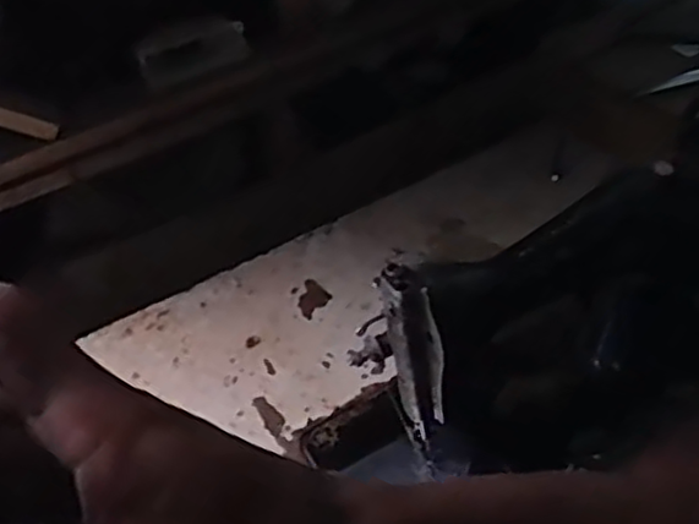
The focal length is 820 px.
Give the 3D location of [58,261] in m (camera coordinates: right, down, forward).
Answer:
(-0.308, -0.001, 0.885)

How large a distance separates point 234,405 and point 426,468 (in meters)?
0.189

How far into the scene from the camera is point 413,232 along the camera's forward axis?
886 mm

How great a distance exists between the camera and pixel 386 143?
1015mm

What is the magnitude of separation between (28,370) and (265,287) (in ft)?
2.103

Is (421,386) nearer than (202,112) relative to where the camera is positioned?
Yes

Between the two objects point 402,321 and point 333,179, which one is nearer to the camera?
point 402,321

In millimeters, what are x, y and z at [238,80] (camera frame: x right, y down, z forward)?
(-127, -208, 945)

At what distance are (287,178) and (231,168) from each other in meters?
0.071

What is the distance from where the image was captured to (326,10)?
3.113 feet

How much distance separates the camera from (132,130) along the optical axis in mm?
902

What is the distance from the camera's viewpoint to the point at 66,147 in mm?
821

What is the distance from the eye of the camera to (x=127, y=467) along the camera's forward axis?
21.8 cm

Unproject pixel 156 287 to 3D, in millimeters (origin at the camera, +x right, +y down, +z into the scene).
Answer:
(-220, 29, 948)

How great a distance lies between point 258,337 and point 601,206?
362mm

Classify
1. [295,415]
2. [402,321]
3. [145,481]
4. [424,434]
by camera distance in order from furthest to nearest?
[295,415] > [424,434] > [402,321] > [145,481]

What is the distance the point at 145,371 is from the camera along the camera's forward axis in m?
0.790

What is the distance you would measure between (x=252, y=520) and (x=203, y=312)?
2.057 feet

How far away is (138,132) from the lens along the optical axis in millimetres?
908

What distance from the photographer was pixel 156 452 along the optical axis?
225 millimetres

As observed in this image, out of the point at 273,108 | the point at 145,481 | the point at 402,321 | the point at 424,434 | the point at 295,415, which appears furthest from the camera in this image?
the point at 273,108

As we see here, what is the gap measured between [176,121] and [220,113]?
0.053 m

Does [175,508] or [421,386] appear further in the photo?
[421,386]
